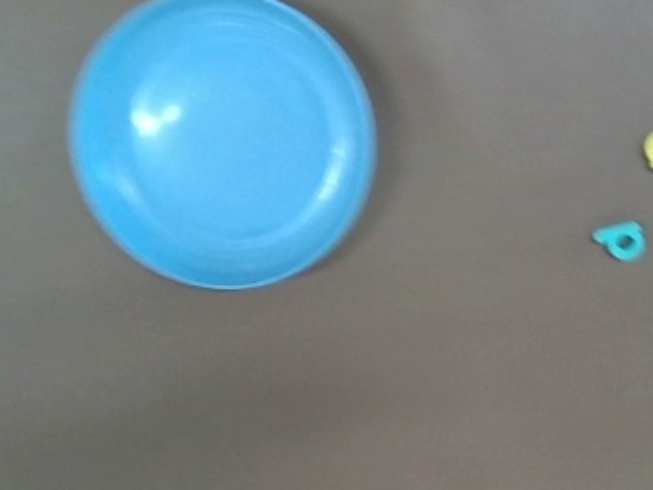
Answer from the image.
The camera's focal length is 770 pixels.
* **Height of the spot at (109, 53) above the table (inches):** 0.8
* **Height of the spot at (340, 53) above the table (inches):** 1.0
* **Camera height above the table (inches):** 20.8
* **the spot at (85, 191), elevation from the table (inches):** 1.0
